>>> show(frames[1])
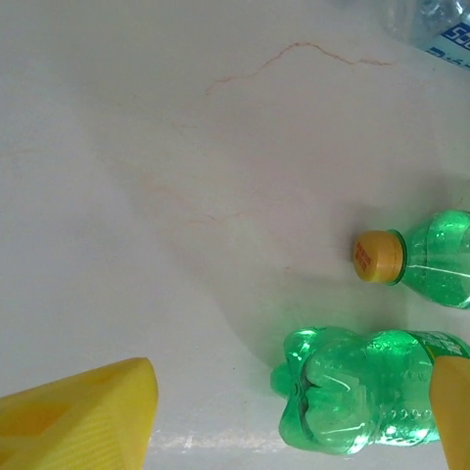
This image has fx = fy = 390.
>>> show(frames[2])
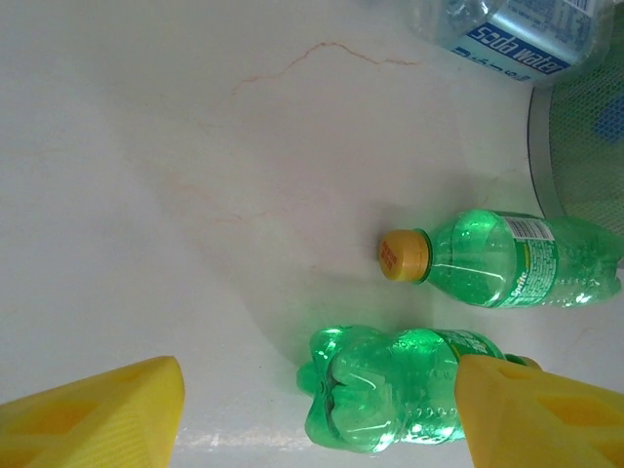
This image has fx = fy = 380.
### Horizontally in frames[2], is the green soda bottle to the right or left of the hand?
Right

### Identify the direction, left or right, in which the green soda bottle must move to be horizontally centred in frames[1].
Left

